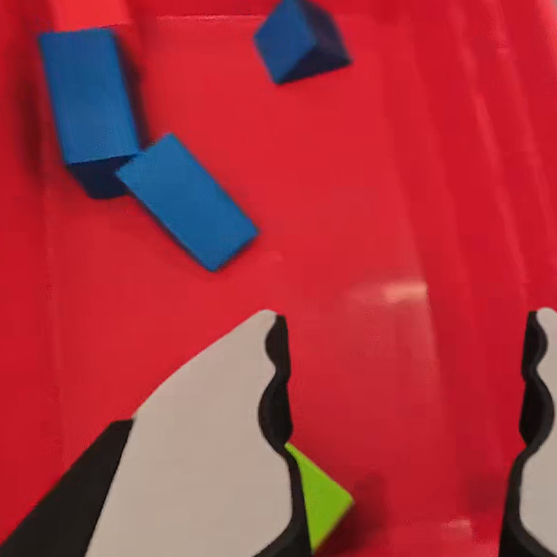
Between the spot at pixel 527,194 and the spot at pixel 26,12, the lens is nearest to the spot at pixel 527,194.
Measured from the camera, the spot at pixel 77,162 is 9.6 in away.
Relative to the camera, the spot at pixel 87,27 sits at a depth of 10.4 in.
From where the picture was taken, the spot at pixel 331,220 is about 10.3 in away.
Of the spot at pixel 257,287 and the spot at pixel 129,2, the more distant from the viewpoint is the spot at pixel 129,2.
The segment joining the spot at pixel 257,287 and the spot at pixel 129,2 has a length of 5.9 in.
